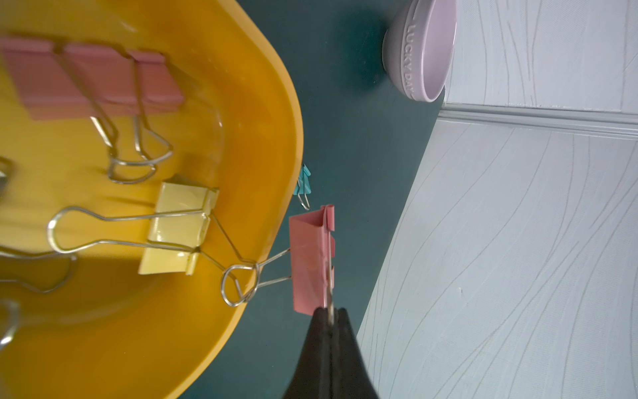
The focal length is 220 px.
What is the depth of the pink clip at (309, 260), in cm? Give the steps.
True size: about 1.9 cm
Edge pixels: (290, 260), (330, 260)
Apparent size = 330 - 290 = 40 px
Depth = focal length * true size / apparent size = 220 * 1.9 / 40 = 10.4 cm
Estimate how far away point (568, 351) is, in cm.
37.9
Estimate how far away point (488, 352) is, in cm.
42.2
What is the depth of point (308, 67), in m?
0.202
